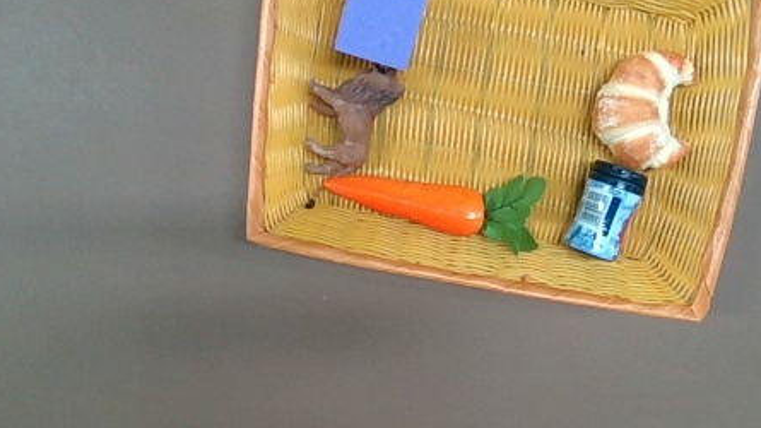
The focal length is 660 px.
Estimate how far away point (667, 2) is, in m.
0.546
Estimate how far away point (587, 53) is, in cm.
57.2
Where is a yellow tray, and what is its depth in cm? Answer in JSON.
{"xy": [471, 274], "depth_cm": 55.4}
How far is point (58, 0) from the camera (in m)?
0.578
